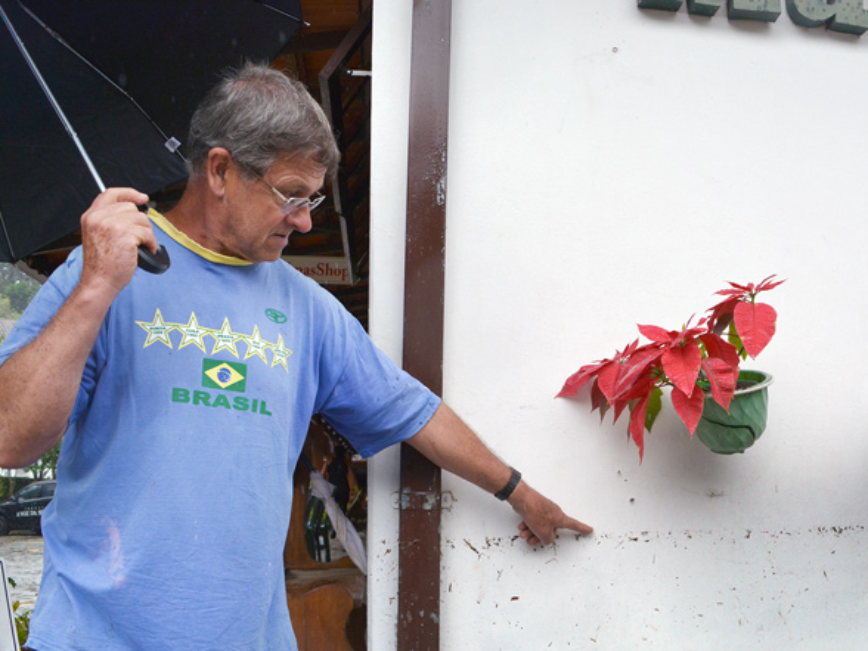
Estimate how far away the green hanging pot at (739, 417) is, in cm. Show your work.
Opposite edges: (740, 369), (740, 454)
Real span: about 21.6 cm
Apparent span = 454 - 369 = 85 px
Focal length: about 760 px
Distance from the camera = focal length * real span / apparent span = 760 * 21.6 / 85 = 193.1 cm
